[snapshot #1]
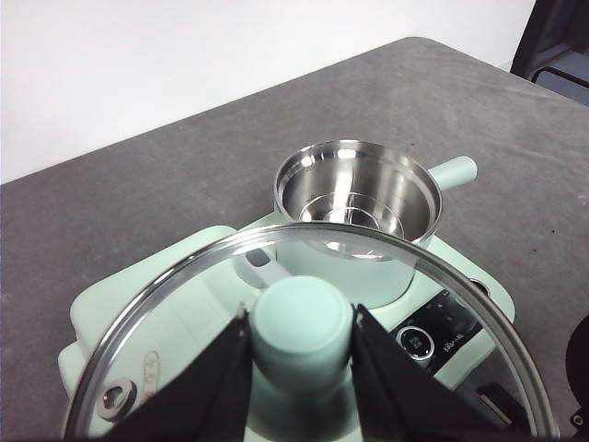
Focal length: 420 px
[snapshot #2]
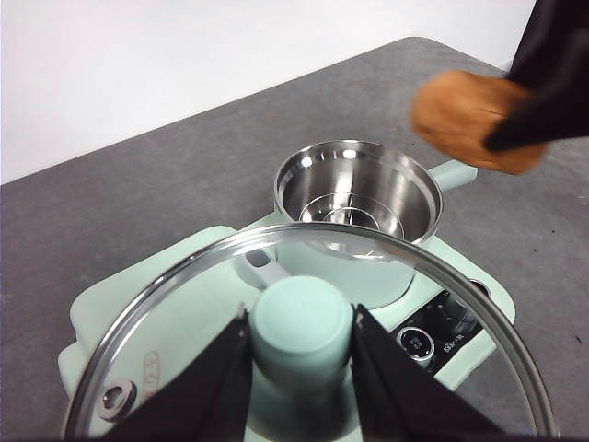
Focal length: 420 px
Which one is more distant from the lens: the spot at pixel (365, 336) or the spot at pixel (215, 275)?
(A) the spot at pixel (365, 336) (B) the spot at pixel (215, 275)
B
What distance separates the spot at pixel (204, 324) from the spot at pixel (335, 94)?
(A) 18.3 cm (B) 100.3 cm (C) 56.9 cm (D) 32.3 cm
C
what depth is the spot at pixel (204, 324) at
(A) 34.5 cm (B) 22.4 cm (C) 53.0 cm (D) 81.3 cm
A
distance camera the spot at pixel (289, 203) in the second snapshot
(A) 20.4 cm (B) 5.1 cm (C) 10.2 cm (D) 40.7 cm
D
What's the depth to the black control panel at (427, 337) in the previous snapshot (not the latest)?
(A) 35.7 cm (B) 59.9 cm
A
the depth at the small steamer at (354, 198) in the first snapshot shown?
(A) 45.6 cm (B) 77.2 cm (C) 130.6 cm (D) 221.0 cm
A
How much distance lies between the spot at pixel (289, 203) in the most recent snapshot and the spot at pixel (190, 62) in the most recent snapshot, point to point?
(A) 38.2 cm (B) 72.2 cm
A
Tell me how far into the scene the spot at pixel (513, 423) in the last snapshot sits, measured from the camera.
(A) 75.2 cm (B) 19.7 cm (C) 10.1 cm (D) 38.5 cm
D
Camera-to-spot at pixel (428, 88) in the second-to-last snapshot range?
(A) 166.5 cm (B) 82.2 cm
B
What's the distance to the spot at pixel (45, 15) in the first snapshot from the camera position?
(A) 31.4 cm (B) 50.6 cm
B
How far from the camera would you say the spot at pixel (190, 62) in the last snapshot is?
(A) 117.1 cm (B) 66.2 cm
B
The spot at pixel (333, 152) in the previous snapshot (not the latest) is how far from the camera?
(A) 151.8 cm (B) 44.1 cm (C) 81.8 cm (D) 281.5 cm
B
